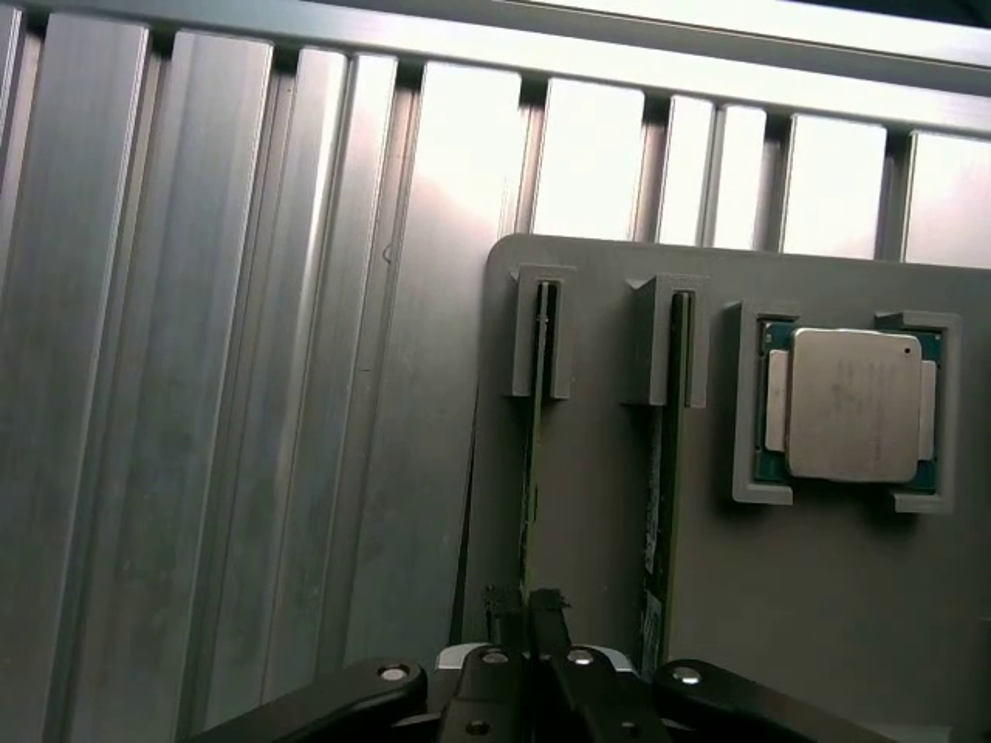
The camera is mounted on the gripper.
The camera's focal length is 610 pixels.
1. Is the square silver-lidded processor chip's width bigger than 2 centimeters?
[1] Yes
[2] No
1
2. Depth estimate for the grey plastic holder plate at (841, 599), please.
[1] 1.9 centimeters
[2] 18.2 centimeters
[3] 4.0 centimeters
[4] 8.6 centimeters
2
